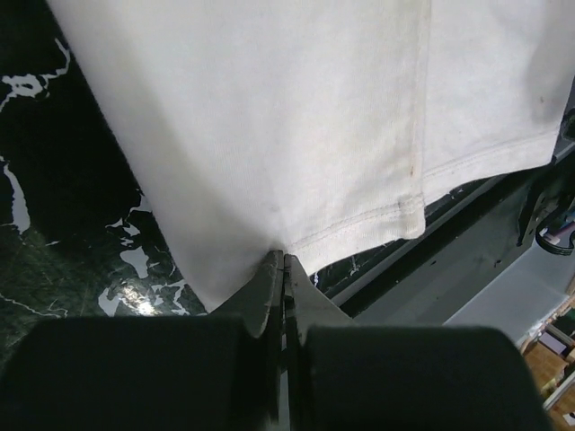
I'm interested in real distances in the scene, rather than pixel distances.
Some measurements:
distance from the point at column 316, row 85 to the point at column 82, row 68 is roughly 69 mm
The additional distance from the camera to the point at column 316, row 85, beyond the point at column 233, row 31, is 23 mm.
Between the point at column 505, row 74 and the point at column 225, row 24, the more distant from the lens is the point at column 505, row 74.
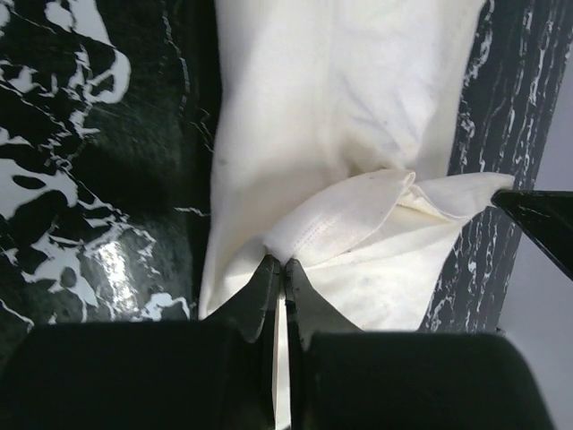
distance from the point at column 211, row 95 to the point at column 36, row 189 is roughly 82 mm
The additional distance from the camera to the point at column 520, row 185, beyond the point at column 141, row 70, is 352 mm.
Between the point at column 36, row 189 and the point at column 211, row 95, the more distant from the lens is the point at column 211, row 95.
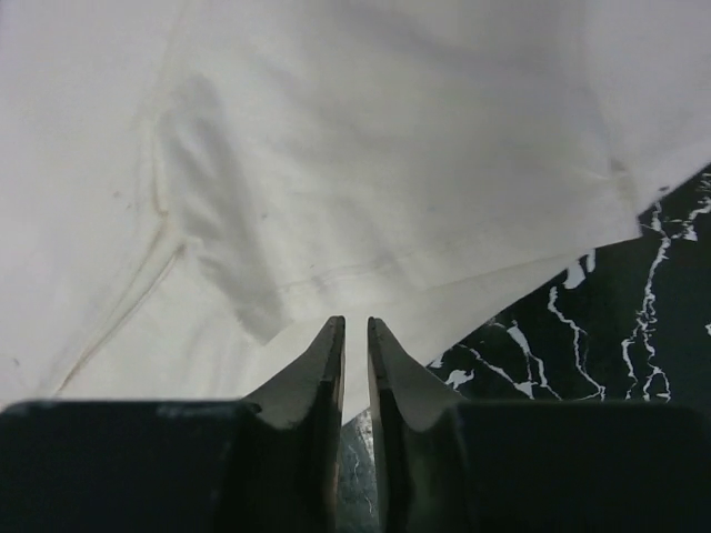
distance from the point at column 399, row 239 to the point at column 656, row 191 is roughly 104 mm
Between the point at column 502, row 80 and the point at column 399, row 239, the more distant from the lens is the point at column 399, row 239.
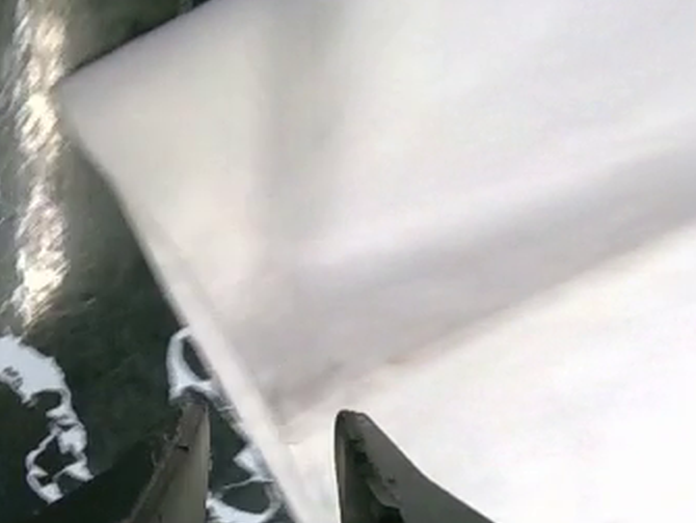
distance from the point at column 574, row 393 to the point at column 632, row 472 is roughly 36 mm
Between the point at column 275, row 490 and the point at column 111, row 65, the more distant from the lens is the point at column 275, row 490.
